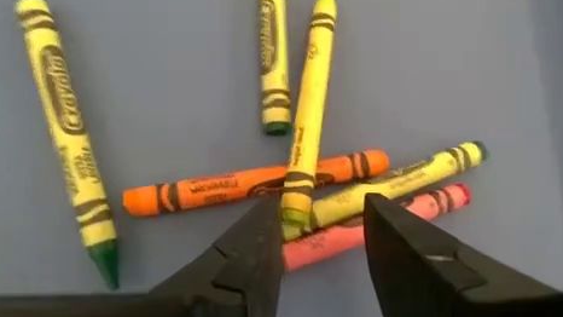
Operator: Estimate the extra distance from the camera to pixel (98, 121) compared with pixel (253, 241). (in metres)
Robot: 0.043m
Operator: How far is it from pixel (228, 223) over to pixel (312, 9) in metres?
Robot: 0.083m
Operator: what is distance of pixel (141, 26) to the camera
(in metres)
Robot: 0.130m
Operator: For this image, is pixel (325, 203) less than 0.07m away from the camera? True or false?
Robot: false
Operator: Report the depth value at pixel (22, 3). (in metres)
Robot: 0.116m
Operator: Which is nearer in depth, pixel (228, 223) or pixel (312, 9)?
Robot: pixel (228, 223)
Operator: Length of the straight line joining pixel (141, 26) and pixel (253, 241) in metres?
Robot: 0.090m
